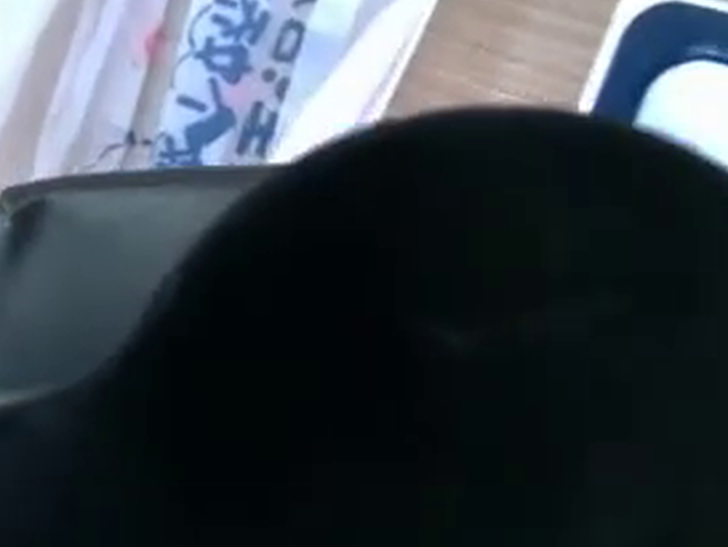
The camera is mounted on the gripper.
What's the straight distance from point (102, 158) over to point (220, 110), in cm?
~5.5 cm.
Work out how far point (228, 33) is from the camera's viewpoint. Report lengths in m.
~0.335 m.
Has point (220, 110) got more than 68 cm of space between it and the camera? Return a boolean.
False
